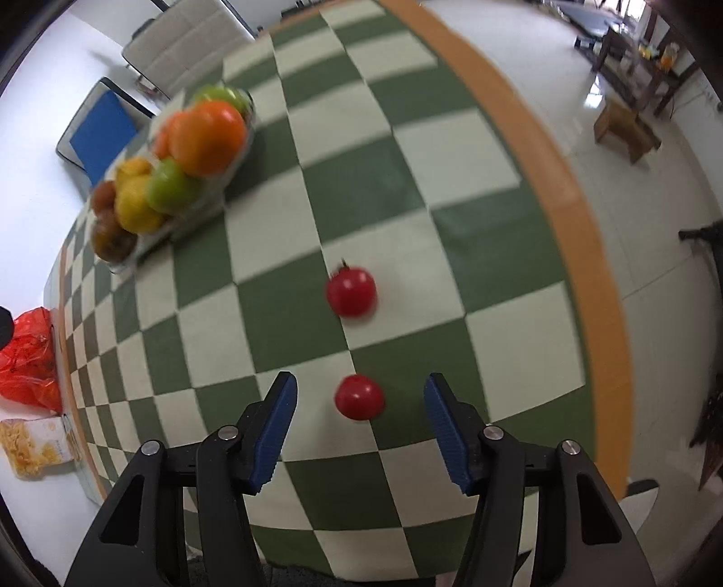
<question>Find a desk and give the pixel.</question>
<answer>[398, 189]</answer>
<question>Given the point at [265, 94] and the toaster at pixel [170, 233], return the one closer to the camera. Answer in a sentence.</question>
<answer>The camera can't see the toaster from here.</answer>
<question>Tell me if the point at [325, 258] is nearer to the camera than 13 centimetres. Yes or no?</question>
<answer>no</answer>
